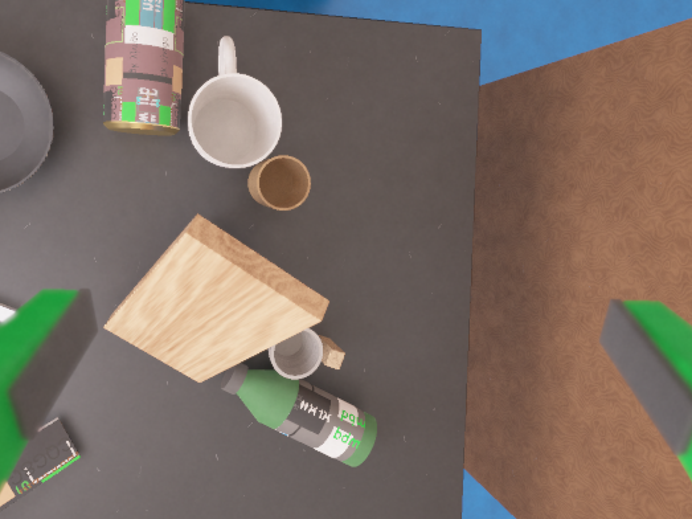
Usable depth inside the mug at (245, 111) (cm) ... 9.1
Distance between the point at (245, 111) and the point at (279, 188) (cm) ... 8.3
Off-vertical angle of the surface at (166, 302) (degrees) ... 32
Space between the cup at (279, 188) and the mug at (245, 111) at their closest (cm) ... 0.6
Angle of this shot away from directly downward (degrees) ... 19
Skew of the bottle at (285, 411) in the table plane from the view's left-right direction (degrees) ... 31
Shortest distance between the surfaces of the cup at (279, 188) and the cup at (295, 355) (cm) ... 11.2
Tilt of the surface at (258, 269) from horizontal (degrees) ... 32
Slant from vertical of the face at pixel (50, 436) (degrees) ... 67
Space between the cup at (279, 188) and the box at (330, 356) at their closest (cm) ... 14.1
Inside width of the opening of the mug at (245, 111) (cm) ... 7.2
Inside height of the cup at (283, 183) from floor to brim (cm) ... 6.2
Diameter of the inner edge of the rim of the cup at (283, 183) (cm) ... 4.5
